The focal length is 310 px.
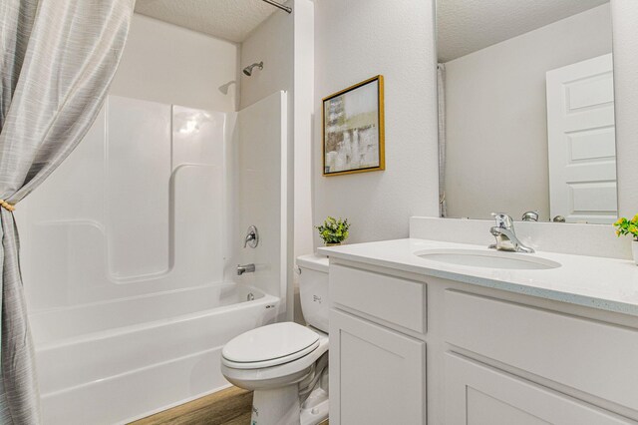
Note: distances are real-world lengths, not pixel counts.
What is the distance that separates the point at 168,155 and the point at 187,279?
35.6 inches

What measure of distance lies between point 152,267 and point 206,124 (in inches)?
43.9

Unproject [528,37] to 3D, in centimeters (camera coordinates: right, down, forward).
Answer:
(76, -64, 114)

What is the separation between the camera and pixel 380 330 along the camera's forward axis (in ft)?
3.07

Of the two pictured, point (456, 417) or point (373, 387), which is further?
point (373, 387)

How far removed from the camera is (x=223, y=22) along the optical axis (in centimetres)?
236

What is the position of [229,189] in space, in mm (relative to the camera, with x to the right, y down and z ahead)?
(-707, -186, 2473)

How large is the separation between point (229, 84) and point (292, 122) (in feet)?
3.41

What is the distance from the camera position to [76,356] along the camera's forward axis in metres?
1.35

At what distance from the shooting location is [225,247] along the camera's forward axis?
242 centimetres

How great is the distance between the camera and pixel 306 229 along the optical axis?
205cm

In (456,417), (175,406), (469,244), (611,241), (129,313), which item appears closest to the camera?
(456,417)

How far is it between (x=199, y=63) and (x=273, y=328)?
7.09 ft

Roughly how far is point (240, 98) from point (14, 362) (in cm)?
230

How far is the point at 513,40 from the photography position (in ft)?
3.87

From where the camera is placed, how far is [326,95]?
1997 mm

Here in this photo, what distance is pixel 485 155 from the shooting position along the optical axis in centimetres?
127

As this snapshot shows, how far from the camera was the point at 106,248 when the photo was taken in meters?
1.99

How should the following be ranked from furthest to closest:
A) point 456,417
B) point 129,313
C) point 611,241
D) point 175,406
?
point 129,313 > point 175,406 > point 611,241 > point 456,417

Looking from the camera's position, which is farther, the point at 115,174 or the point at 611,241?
the point at 115,174

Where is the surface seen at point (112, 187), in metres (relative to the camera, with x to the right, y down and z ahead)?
(-1.34, -0.17, 2.03)

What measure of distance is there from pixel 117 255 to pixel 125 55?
140 centimetres
